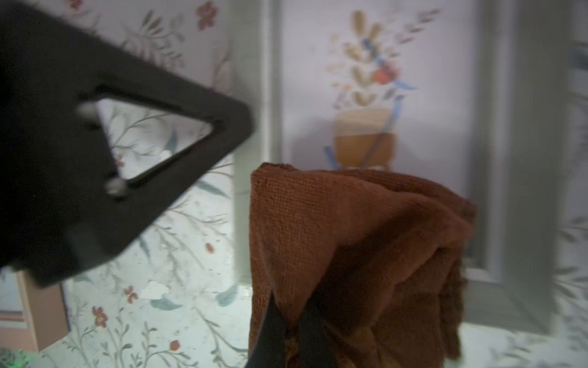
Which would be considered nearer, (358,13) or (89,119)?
(89,119)

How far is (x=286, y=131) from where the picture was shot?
0.129 meters

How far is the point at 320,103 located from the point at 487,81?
82mm

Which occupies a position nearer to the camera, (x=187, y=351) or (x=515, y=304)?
(x=515, y=304)

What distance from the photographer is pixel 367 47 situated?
113 mm

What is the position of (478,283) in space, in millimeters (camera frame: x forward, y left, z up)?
(106, -97, -50)

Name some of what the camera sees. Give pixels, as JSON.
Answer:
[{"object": "small brown fabric cloth", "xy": [349, 255]}]

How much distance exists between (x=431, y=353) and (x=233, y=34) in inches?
8.05

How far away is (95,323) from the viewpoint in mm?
187

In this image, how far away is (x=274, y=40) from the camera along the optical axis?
0.127 metres

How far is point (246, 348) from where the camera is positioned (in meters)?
0.147

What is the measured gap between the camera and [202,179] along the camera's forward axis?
148 mm

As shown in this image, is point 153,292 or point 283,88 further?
point 153,292

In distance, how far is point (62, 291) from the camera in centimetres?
19.6

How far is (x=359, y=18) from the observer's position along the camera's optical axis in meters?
0.114

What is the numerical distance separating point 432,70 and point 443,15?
0.025m

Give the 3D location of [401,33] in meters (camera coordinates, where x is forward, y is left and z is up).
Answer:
(0.109, -0.059, 0.072)

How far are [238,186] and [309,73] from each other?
0.265ft
